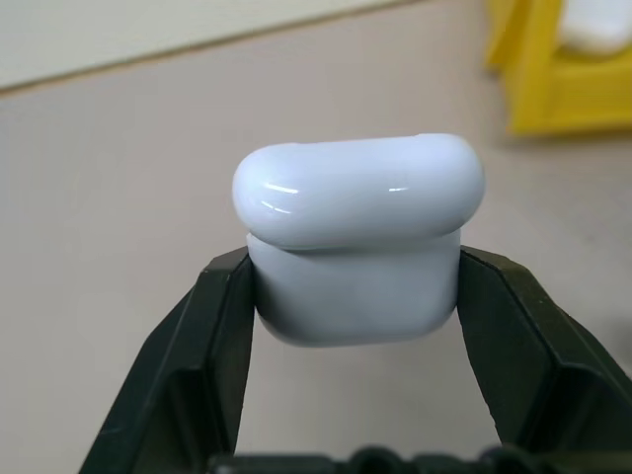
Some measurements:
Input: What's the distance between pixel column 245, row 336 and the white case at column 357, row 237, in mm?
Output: 32
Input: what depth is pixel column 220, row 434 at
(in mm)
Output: 67
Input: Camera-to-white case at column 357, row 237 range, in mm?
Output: 77
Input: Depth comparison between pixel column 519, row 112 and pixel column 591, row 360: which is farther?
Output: pixel column 519, row 112
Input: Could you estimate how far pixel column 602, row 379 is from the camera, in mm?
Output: 59
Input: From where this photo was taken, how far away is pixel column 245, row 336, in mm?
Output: 82
